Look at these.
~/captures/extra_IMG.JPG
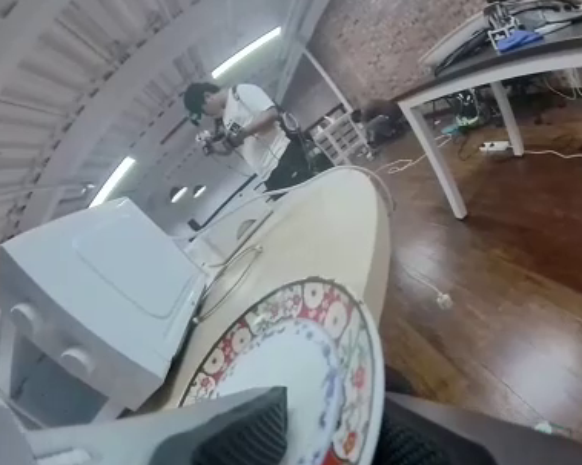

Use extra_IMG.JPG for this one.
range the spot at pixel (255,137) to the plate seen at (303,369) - 153.6 cm
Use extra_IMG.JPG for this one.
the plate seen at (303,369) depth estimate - 11.9 cm
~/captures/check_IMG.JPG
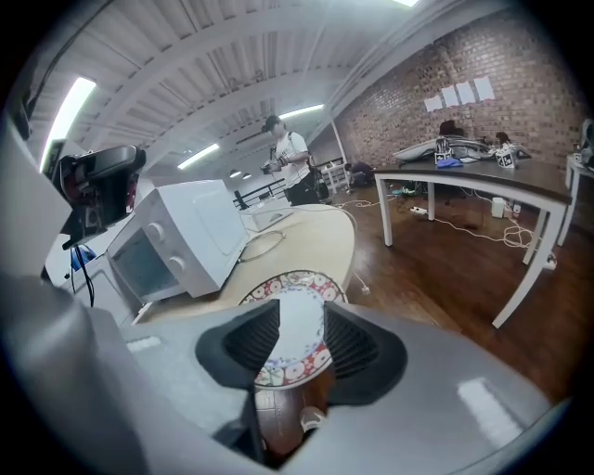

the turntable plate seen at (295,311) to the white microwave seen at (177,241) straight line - 24.2 cm
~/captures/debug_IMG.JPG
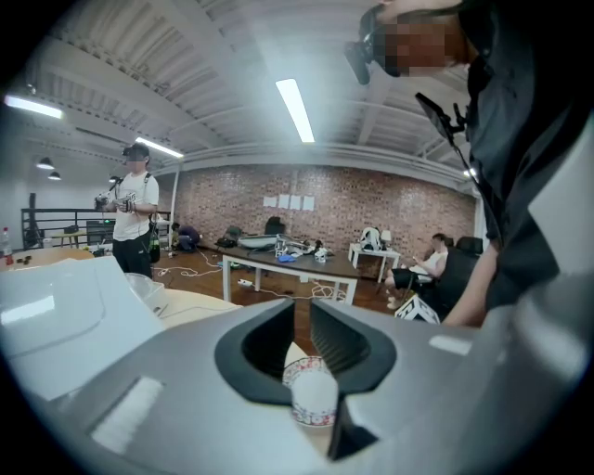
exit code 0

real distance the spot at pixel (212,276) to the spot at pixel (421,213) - 432.0 cm
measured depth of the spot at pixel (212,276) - 204.3 cm
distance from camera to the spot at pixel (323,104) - 166.7 cm
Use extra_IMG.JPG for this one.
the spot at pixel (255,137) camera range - 147.5 cm
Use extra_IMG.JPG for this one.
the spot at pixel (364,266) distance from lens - 15.5 cm
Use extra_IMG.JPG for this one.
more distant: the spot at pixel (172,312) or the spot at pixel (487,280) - The spot at pixel (487,280)
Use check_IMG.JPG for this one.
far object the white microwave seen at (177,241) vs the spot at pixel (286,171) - The spot at pixel (286,171)
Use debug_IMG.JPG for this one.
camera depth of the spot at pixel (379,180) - 262.3 cm
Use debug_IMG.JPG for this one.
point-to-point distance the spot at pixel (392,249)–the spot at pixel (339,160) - 219.6 cm
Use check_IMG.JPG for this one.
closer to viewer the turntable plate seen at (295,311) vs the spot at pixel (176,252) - The turntable plate seen at (295,311)
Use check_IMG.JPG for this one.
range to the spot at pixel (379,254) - 121.0 cm
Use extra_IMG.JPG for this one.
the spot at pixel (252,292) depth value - 28.2 cm
